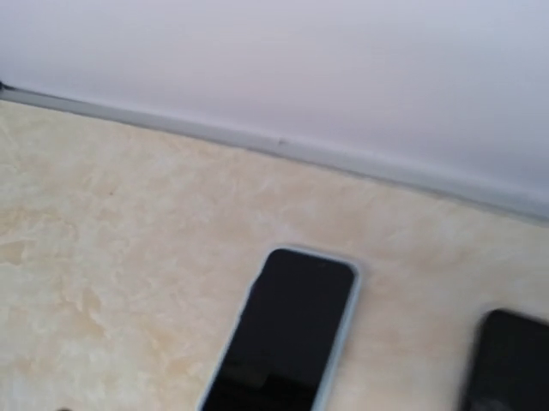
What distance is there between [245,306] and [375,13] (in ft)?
0.802

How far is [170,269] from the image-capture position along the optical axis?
0.350 metres

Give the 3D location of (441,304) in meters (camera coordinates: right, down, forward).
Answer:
(0.127, 0.073, 0.308)

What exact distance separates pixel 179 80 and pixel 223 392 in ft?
1.072

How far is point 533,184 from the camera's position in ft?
1.212

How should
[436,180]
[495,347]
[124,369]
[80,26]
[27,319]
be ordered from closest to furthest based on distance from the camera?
[495,347] < [124,369] < [27,319] < [436,180] < [80,26]

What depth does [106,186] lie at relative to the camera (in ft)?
1.376

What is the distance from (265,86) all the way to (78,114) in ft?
0.824

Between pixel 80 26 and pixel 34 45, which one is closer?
pixel 80 26

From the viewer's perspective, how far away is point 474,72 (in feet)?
1.046

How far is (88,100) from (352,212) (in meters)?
0.386

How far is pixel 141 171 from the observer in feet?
1.402

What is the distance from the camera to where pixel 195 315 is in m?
0.321

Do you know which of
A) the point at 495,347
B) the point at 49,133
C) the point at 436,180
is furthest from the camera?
the point at 49,133

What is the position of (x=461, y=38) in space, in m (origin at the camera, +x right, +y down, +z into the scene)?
(0.145, -0.127, 0.304)

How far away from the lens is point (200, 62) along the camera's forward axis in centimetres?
43.0

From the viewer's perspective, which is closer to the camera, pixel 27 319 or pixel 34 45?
pixel 27 319

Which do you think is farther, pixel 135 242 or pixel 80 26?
pixel 80 26

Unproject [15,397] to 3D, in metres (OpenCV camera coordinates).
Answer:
(-0.190, 0.144, 0.284)

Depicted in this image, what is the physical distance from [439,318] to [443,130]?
0.168m

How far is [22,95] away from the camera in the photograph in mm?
575

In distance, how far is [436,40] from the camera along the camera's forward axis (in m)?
0.314

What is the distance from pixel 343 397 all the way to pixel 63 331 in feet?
0.714
